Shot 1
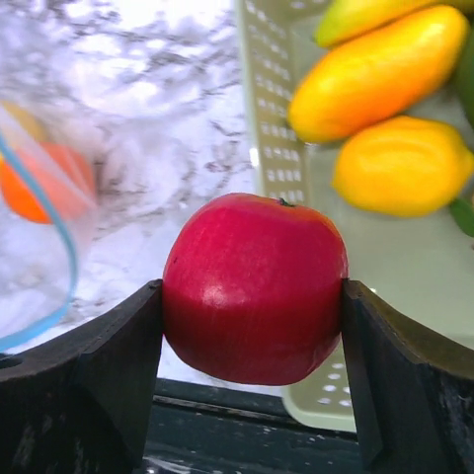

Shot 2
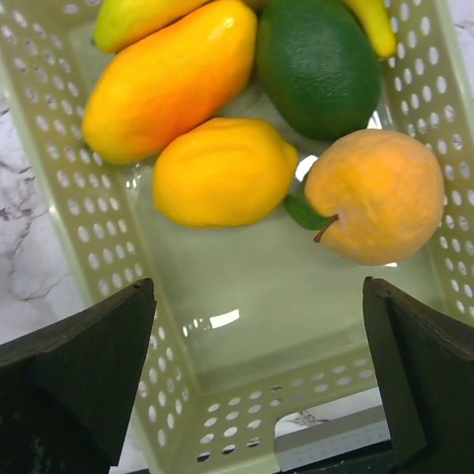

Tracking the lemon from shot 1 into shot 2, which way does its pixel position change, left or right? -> Left.
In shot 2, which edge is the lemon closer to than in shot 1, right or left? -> Left.
